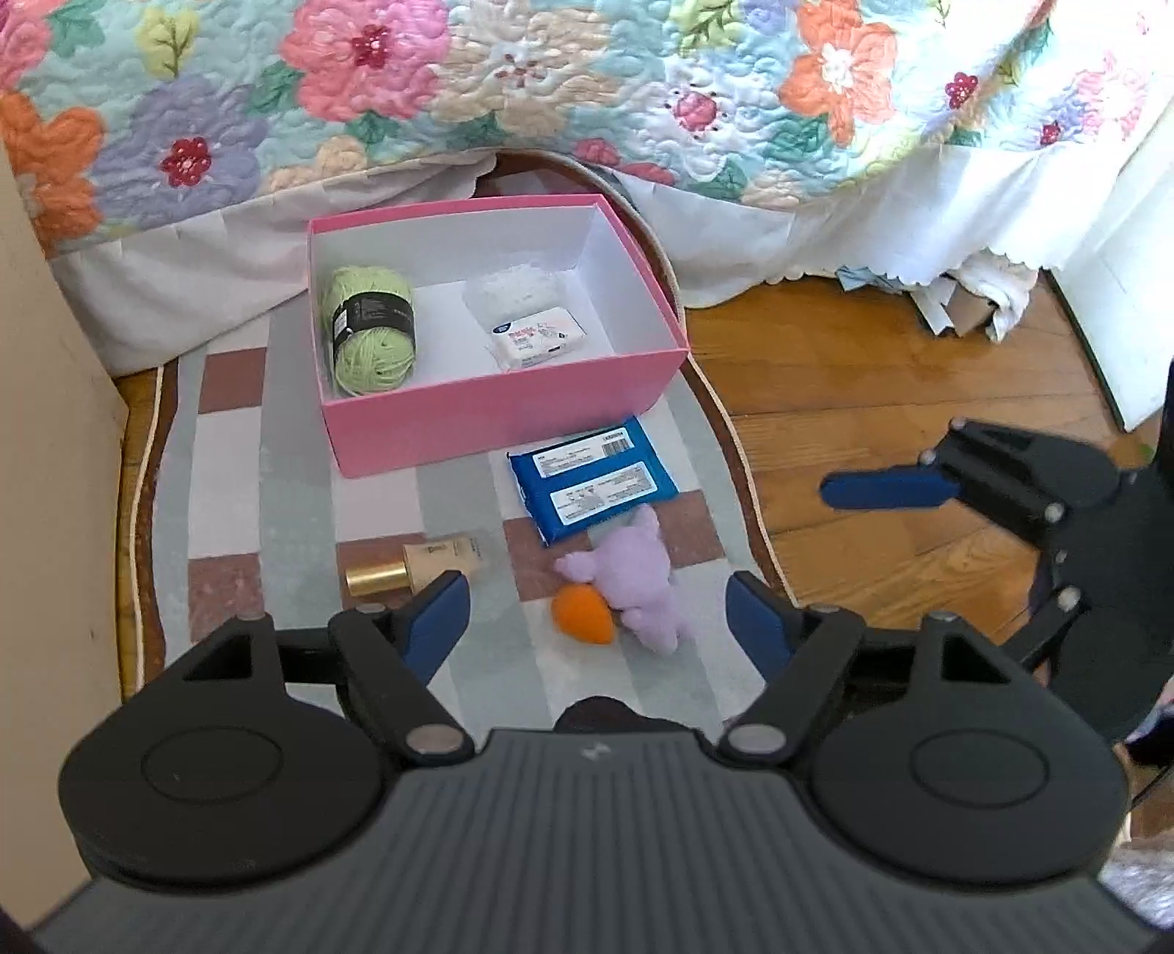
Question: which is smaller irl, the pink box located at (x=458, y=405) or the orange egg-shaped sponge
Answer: The orange egg-shaped sponge

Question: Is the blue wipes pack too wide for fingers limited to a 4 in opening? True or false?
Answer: False

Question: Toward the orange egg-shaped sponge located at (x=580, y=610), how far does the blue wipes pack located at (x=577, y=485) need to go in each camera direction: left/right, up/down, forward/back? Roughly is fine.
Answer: Right 0 in, then down 3 in, then back 3 in

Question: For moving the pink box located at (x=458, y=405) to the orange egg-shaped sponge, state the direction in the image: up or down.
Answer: Down

